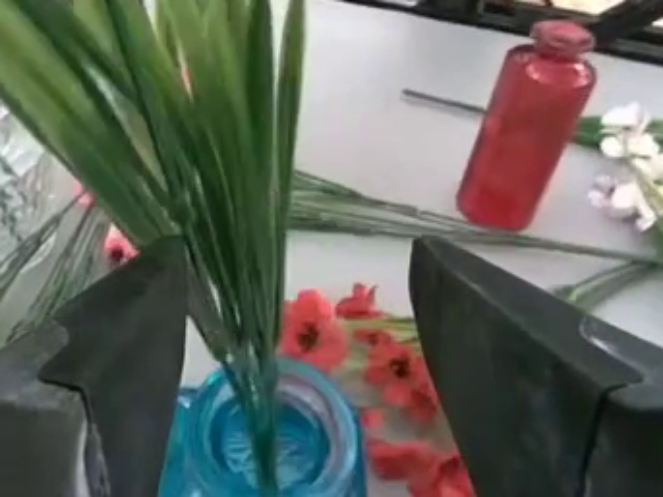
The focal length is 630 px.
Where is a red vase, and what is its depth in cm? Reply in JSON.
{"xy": [547, 78], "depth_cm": 35.5}
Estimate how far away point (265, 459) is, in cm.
15.4
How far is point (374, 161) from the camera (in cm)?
46.3
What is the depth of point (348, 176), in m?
0.449
